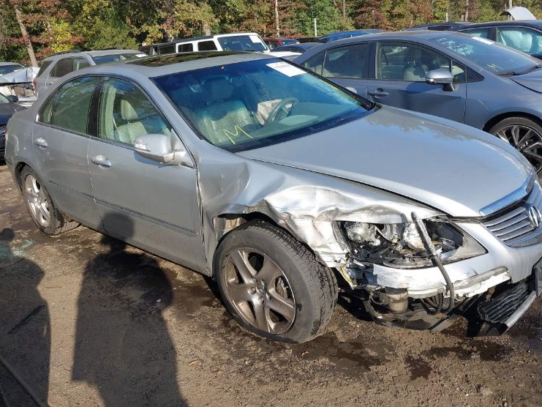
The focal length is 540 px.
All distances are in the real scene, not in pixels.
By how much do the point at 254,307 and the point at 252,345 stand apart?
231 mm

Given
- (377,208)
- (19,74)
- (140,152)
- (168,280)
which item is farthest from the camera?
(19,74)

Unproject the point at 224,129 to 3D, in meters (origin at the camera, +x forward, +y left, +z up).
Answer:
(3.49, 0.30, 0.48)

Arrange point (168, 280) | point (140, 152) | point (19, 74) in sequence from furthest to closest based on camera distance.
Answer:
point (19, 74) > point (168, 280) > point (140, 152)

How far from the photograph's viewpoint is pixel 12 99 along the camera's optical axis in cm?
931

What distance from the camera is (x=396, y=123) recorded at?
12.1 ft

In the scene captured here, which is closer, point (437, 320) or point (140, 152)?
point (437, 320)

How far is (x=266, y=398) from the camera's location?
2754mm

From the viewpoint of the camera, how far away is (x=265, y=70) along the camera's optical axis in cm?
412

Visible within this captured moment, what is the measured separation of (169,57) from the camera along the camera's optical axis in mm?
4392

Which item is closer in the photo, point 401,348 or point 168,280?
point 401,348

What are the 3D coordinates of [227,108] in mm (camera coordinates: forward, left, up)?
(3664, 294, 646)

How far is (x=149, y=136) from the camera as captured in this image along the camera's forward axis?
3.30 m

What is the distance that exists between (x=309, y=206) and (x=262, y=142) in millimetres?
729

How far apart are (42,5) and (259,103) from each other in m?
26.9

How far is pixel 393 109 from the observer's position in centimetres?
413

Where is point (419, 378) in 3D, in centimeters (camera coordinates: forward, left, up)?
(279, -77, -90)

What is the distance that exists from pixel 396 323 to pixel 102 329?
1907mm

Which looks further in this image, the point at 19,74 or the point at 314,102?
the point at 19,74

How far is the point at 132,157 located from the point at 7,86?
981cm

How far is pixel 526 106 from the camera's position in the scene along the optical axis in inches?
205

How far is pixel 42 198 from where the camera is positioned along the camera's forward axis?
16.8 feet

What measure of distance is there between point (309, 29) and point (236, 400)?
39.4 metres
